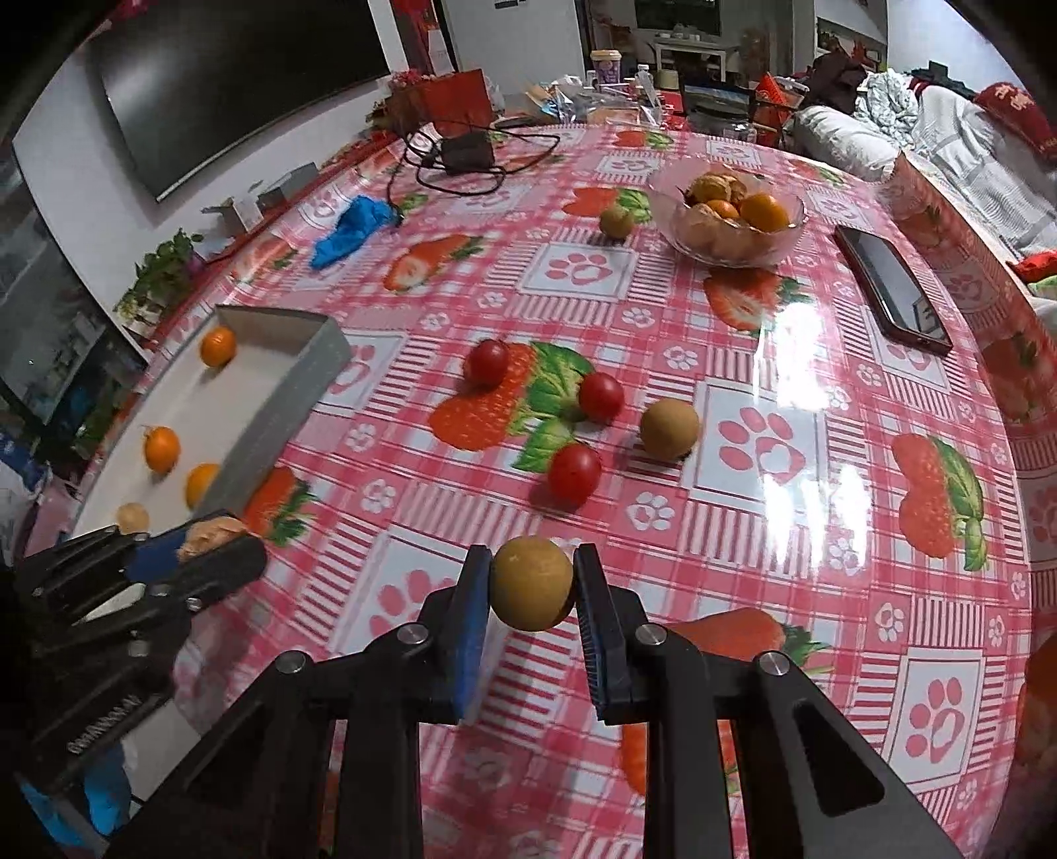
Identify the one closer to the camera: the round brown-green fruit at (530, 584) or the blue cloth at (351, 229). round brown-green fruit
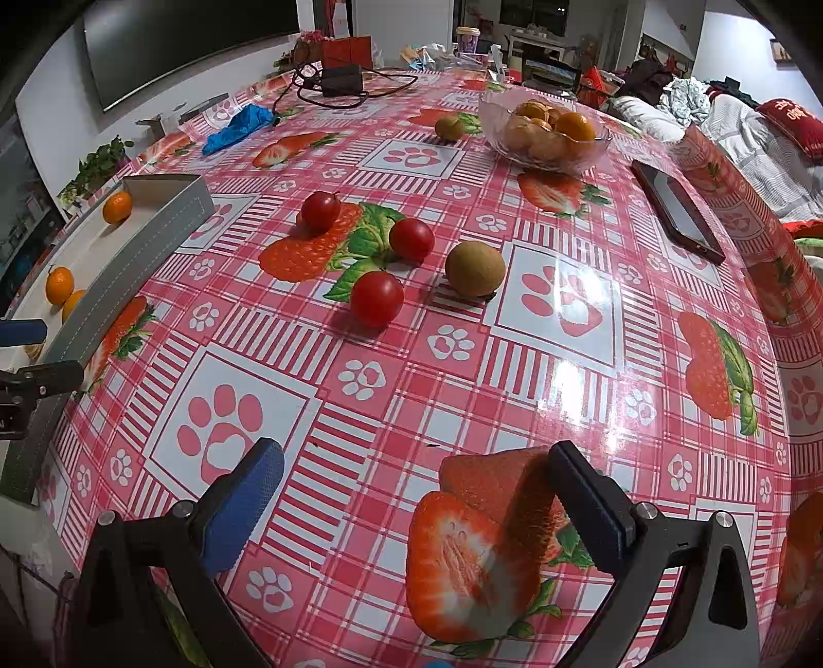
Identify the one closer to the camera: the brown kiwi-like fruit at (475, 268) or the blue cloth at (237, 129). brown kiwi-like fruit
